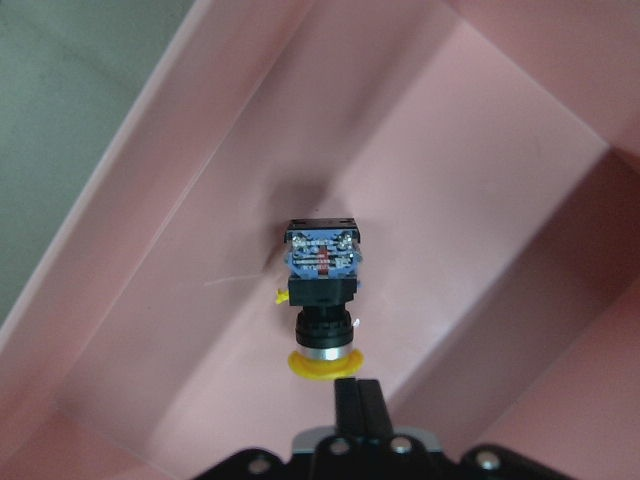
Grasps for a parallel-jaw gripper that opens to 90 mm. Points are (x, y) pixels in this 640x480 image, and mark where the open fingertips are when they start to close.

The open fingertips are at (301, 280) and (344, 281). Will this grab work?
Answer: No

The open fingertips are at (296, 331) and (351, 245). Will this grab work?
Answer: No

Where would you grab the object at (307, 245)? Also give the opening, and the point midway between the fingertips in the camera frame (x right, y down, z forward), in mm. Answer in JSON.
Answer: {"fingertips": [[270, 290], [376, 288]], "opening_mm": 55, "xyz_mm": [1, 25, 241]}

